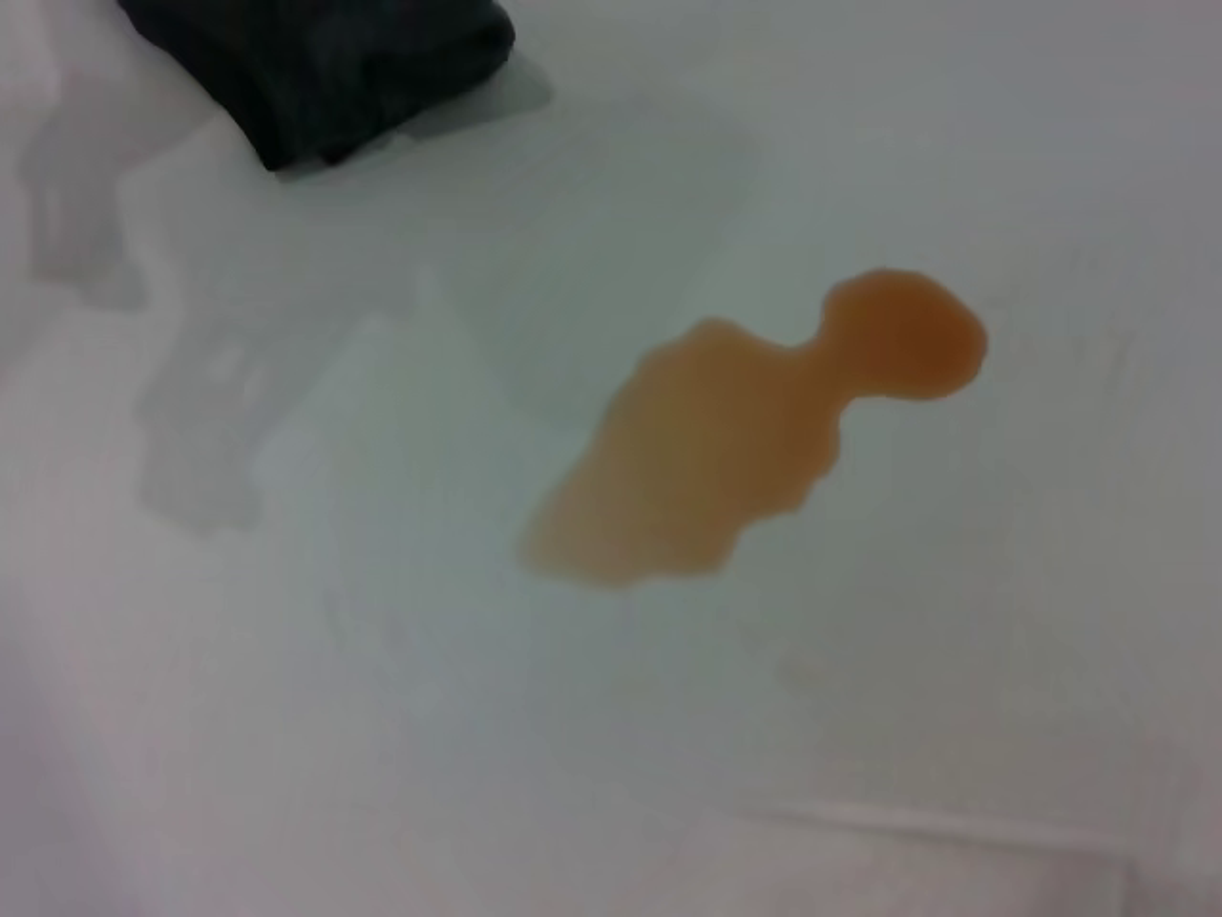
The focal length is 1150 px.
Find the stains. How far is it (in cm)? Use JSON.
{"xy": [745, 432], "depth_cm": 28.5}
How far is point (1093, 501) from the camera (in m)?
0.27
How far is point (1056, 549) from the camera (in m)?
0.27
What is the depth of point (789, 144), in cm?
32.5
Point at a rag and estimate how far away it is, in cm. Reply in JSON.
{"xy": [323, 69], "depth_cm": 31.7}
